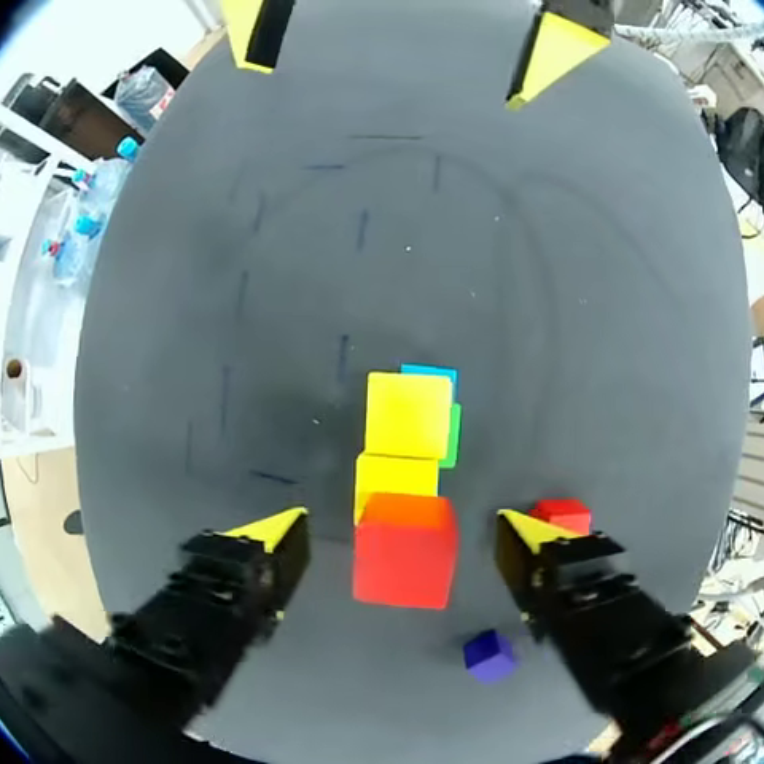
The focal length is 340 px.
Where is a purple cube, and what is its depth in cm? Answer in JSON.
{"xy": [489, 659], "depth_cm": 17.9}
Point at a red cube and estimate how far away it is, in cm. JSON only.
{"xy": [408, 537], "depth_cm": 9.2}
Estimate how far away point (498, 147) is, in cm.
20.6
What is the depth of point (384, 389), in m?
0.124
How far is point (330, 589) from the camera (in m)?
0.215
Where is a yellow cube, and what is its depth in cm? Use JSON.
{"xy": [408, 405], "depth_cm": 12.4}
